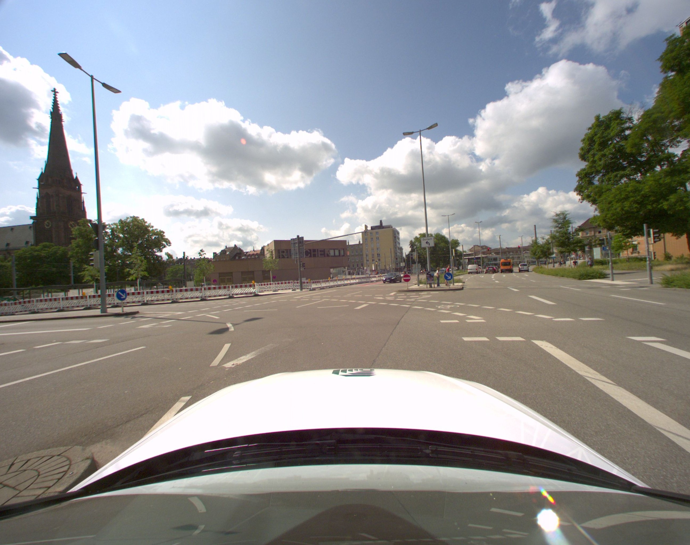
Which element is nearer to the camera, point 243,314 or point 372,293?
point 243,314

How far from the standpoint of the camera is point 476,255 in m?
69.4

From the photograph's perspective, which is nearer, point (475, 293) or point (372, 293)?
point (475, 293)

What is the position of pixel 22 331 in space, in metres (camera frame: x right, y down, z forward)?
(-12.67, 2.30, 10.00)

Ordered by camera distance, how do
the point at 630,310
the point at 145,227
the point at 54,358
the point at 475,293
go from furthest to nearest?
the point at 145,227, the point at 475,293, the point at 630,310, the point at 54,358

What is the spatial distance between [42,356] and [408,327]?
27.6 ft

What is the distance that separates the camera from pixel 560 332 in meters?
5.72

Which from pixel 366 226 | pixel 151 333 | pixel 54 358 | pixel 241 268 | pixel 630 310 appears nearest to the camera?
pixel 54 358

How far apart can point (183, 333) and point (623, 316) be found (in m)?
12.2

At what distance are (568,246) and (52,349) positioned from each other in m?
36.2

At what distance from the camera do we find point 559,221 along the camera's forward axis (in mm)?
27165

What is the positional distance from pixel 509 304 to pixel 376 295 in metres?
8.04

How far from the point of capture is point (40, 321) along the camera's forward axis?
12693mm

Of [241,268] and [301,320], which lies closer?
[301,320]

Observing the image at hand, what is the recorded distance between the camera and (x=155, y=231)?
2665 inches

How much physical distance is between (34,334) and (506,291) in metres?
20.9

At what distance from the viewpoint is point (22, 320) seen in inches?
513

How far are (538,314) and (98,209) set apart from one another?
19826 mm

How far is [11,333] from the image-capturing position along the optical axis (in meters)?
9.58

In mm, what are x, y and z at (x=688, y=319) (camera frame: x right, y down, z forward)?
(8373, 1190, 6379)

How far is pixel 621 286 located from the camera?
1515cm

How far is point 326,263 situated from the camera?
44.6 meters

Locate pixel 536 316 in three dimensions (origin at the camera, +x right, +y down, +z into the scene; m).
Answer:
(5.58, 1.33, 7.72)
